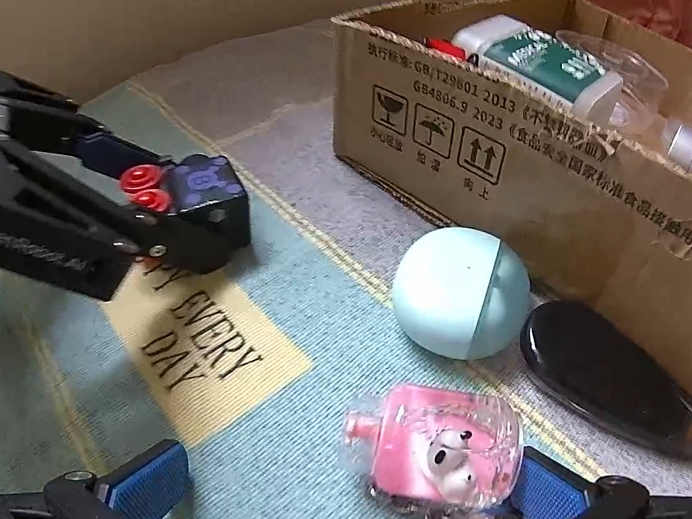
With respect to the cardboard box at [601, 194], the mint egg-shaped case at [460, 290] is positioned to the left in the frame.
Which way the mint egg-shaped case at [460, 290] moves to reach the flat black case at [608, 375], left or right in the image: right.
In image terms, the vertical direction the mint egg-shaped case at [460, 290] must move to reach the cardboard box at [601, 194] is up.
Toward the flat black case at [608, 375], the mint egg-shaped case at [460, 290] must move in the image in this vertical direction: down.
